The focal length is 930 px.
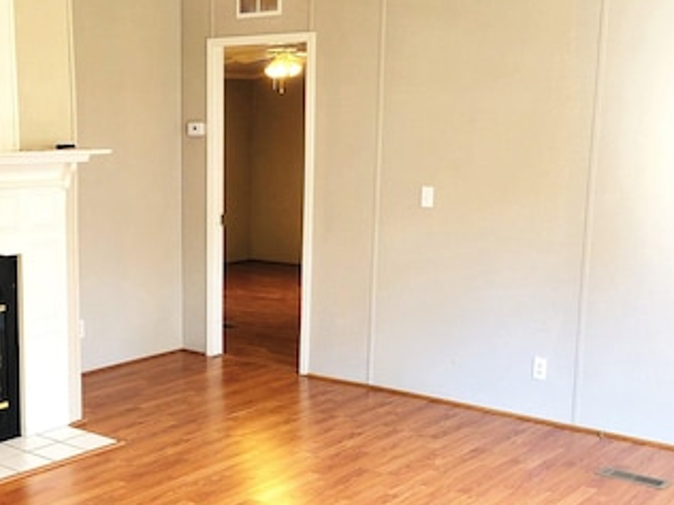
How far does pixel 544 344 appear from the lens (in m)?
5.27

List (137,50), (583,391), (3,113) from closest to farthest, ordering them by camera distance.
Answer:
1. (3,113)
2. (583,391)
3. (137,50)

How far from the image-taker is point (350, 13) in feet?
18.7

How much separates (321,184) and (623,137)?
1803 millimetres

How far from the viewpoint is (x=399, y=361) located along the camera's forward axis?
5.75 metres

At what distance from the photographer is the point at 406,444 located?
484cm

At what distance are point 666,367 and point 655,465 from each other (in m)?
0.53

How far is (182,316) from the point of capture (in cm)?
669

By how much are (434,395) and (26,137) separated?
280 centimetres

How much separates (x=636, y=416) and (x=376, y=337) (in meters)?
1.54

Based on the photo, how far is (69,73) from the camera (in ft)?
15.3

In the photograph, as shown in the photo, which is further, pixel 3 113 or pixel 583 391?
pixel 583 391

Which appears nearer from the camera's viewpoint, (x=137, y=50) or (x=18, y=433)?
(x=18, y=433)

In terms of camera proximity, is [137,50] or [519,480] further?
[137,50]

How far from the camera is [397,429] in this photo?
5.08 metres

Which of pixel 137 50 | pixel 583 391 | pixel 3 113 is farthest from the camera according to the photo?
pixel 137 50

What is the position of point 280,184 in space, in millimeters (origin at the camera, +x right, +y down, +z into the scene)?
(-702, -832, 11433)

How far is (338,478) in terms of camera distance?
430cm

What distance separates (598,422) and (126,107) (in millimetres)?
3458

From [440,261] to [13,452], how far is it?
8.66ft

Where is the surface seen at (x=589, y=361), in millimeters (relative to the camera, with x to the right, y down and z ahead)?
(1319, 580, 5149)

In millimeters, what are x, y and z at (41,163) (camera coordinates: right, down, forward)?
(-1418, -434, 4352)

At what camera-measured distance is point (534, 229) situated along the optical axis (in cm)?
525
